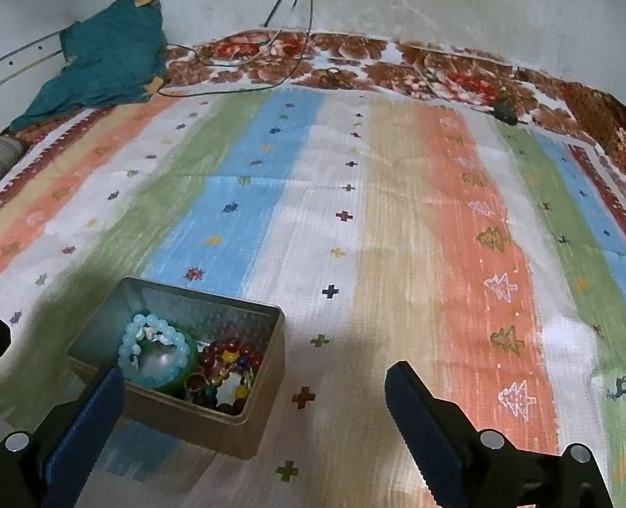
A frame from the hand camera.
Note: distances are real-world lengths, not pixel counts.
(1) How far apart, point to point, are pixel <82, 178> and pixel <279, 105>? A rough figure will do.
Solution: 409 millimetres
(2) For pixel <82, 178> and pixel <199, 218>, whose distance to the camera is larger?
Solution: pixel <82, 178>
(3) Pixel <119, 359> is it farther from camera than pixel <335, 132>? (yes/no)
Solution: no
(4) distance from camera to pixel <279, 105>? A rough figure will do.
Solution: 678 millimetres
(5) What's the range from the camera to pixel <550, 378>? A rough figure will do.
Solution: 264 millimetres
